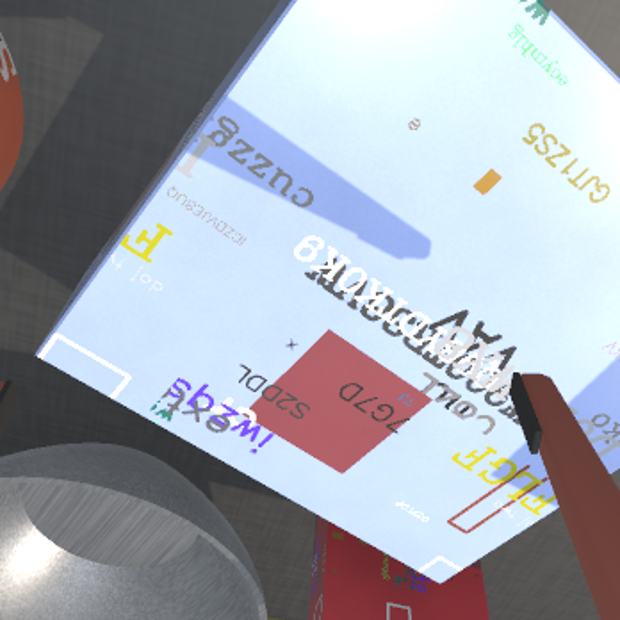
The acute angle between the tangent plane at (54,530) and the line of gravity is 89 degrees.
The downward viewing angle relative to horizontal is 56 degrees.
